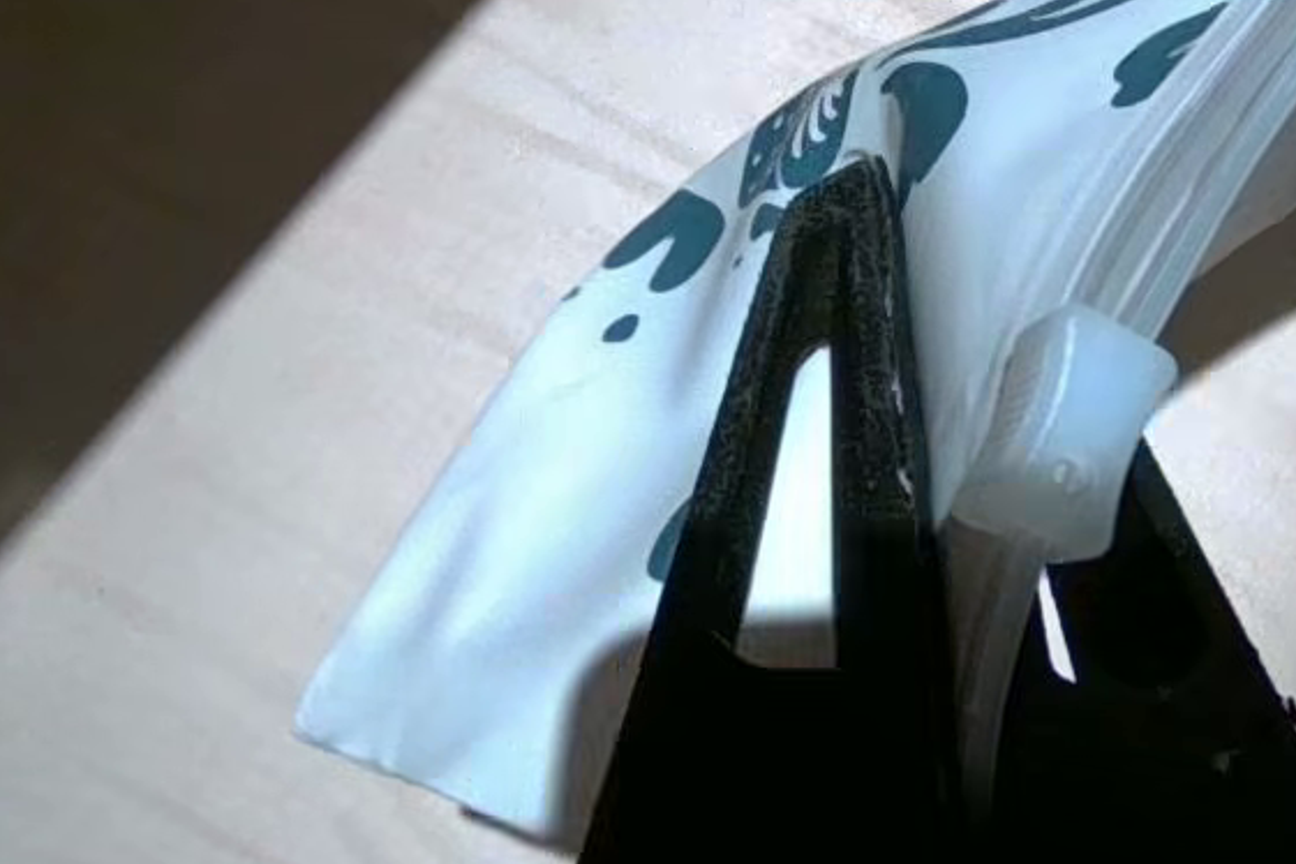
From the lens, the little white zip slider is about 8 centimeters away.
